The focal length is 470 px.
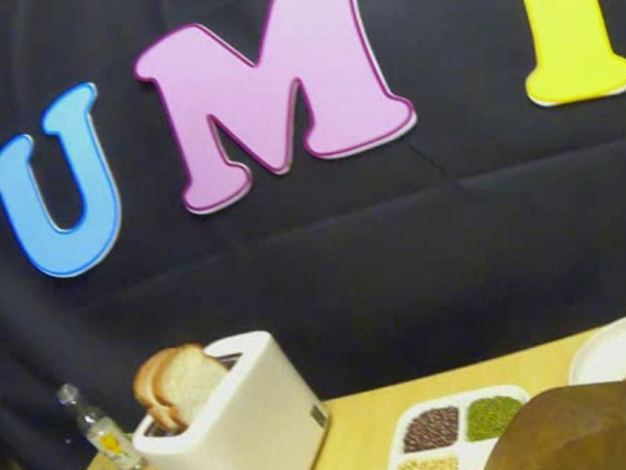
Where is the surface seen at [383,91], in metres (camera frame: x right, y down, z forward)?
(0.079, -0.210, 0.568)

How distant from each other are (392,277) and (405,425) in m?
0.24

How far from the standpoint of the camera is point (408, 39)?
0.55 metres

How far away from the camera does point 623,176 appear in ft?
1.75

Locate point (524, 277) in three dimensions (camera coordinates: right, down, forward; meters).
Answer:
(0.300, 0.069, 0.600)

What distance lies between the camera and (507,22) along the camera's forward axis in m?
0.52

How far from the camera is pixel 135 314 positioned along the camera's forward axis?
73.3 centimetres

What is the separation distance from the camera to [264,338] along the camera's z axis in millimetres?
525

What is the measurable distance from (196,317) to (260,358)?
0.25 m

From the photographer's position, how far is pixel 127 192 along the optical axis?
0.67 meters

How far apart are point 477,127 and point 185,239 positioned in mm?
453

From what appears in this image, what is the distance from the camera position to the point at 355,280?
25.40 inches

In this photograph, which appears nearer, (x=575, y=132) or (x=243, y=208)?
(x=575, y=132)

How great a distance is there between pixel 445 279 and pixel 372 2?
1.476 ft

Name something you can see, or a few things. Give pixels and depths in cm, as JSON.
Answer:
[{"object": "wooden spoon", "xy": [555, 467], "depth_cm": 7.0}]

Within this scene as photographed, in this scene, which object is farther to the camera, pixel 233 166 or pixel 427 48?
pixel 233 166

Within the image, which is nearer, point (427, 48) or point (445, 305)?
point (427, 48)

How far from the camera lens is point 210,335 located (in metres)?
0.72
